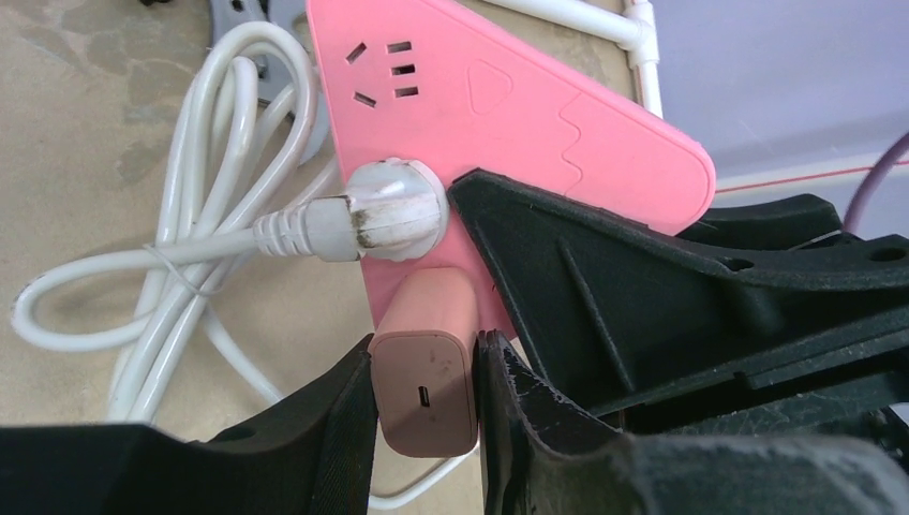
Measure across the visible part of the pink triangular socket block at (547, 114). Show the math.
Actual size ≈ 11.0 cm
Endpoints: (322, 76), (692, 139)
Size in the image = √((692 - 322)² + (139 - 76)²) = 375 px
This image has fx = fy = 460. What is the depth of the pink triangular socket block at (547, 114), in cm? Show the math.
Depth = focal length · actual size / size in the image = 460 · 11.0 / 375 = 13.5 cm
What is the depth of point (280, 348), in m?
0.258
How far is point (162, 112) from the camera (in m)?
0.223
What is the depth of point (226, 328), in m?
0.240
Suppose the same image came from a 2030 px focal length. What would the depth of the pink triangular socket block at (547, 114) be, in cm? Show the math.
Depth = focal length · actual size / size in the image = 2030 · 11.0 / 375 = 59.5 cm
